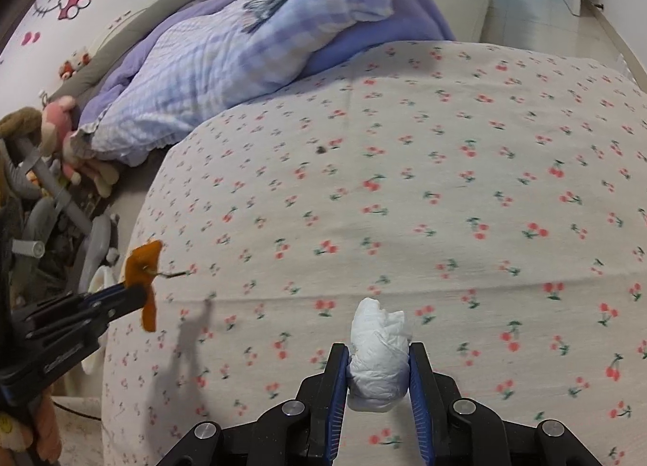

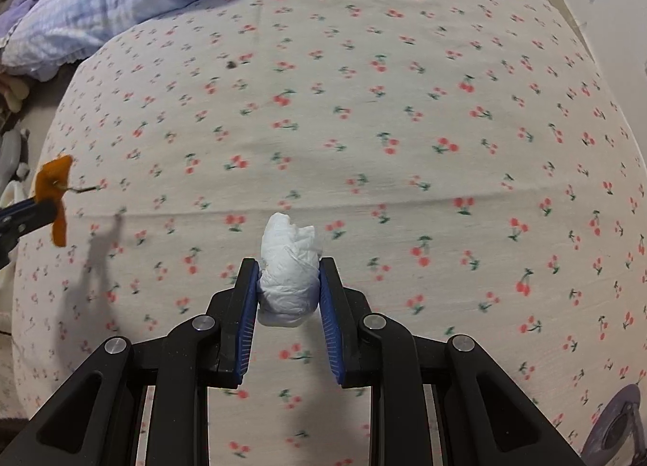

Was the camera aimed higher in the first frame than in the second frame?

yes

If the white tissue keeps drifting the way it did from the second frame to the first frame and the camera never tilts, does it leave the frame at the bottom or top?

bottom

